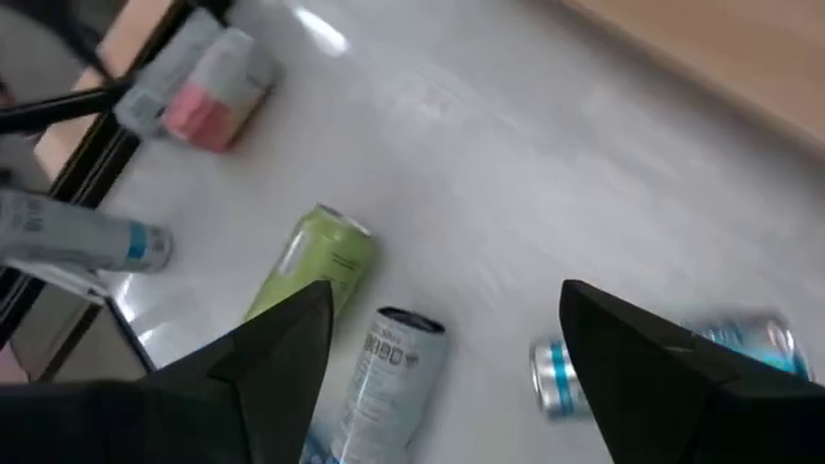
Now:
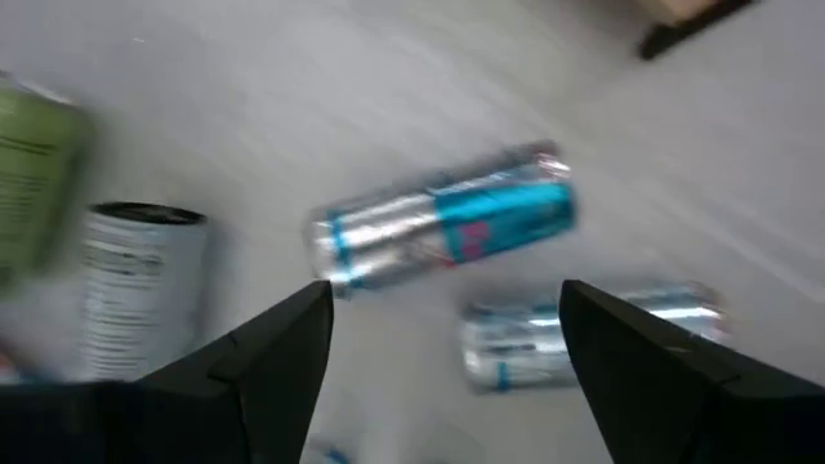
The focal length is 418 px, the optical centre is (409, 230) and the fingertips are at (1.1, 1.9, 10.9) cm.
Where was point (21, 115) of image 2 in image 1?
[345, 241]
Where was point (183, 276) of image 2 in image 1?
[427, 373]
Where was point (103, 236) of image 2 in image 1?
[382, 331]
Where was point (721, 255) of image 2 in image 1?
out of view
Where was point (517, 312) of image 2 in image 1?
out of view
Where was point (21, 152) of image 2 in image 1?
[340, 266]
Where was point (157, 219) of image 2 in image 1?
[417, 326]
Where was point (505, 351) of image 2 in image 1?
out of view
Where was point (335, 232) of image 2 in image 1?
[558, 361]
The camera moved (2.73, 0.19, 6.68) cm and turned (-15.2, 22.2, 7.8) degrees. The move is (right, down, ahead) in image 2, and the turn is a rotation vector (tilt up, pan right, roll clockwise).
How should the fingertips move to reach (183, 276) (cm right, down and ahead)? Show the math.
Same point in image 1: (427, 373)
Lens distortion: small
Corrected for the turn = (427, 373) rotated by (15.2, -22.2, -7.8) degrees = (274, 268)
Shift in x = 274 - 183 = 91 px
Pixels from centre = 274 - 409 = -135 px
Depth = (focal length * move right - pixels from centre * move ahead) / shift = (418 * 2.73 - (-135) * 6.68) / 91 = (1141.14 - (-901.8)) / 91 = 2042.94 / 91 = 22.4 cm
Right of the camera = (x - centre x) * depth / focal length = (183 - 409) * 22.4 / 418 = -12.1 cm
Down from the camera = (y - centre y) * depth / focal length = (276 - 230) * 22.4 / 418 = 2.5 cm
From the fingertips = (right, down, depth) - fingertips = (-12.1, 2.5, 22.4) - (1.1, 1.9, 10.9) = (-13.2, 0.6, 11.5) cm
Between the fingers? no
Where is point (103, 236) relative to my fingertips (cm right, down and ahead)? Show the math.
Same point in image 1: (382, 331)
Lens distortion: small
Corrected for the turn = (382, 331) rotated by (15.2, -22.2, -7.8) degrees = (217, 236)
Shift in x = 217 - 103 = 114 px
Pixels from centre = 217 - 409 = -192 px
Depth = (focal length * move right - pixels from centre * move ahead) / shift = (418 * 2.73 - (-192) * 6.68) / 114 = (1141.14 - (-1282.56)) / 114 = 2423.7 / 114 = 21.3 cm
Right of the camera ~ -15.8 cm
Down from the camera ~ 0.3 cm
From the fingertips = (right, down, depth) - fingertips = (-15.8, 0.3, 21.3) - (1.1, 1.9, 10.9) = (-16.9, -1.6, 10.4) cm
Between the fingers? no
